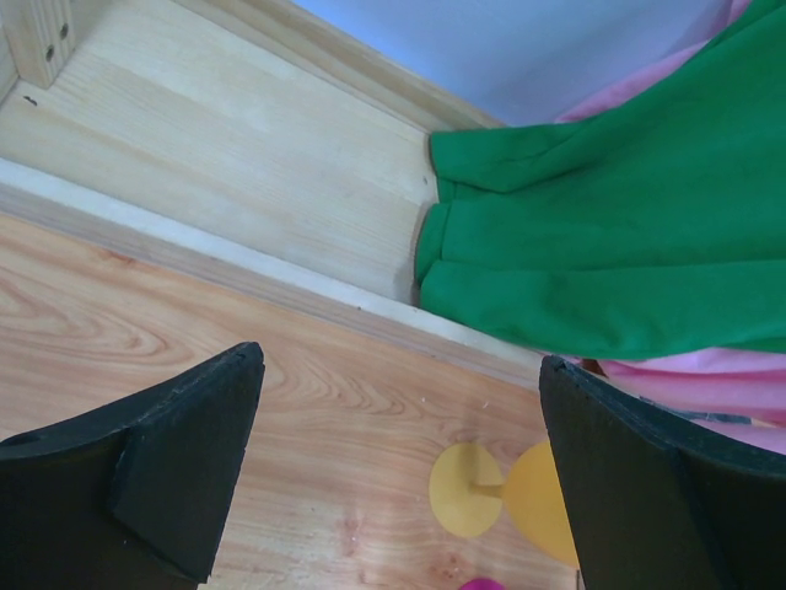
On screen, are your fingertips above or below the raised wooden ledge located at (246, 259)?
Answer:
below
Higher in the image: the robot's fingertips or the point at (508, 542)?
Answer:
the robot's fingertips
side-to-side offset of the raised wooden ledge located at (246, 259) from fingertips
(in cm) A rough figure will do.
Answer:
10 cm left
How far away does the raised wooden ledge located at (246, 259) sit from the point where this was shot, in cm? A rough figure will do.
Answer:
about 31 cm
